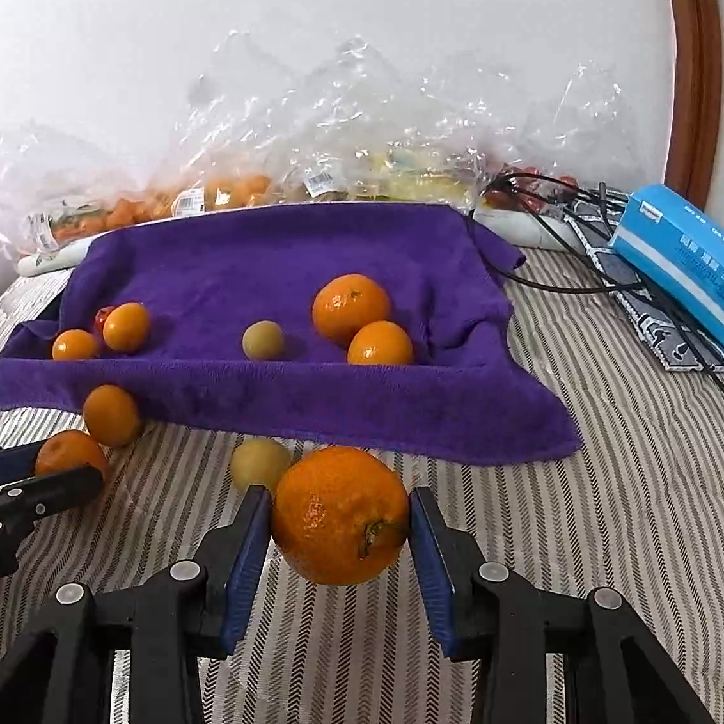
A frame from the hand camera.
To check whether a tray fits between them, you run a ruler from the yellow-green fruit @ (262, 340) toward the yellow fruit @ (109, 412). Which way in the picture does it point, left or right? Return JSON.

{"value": "left"}

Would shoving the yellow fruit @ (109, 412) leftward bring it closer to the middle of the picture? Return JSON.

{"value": "no"}

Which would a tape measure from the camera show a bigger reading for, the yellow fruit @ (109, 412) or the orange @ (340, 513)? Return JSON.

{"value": "the yellow fruit"}

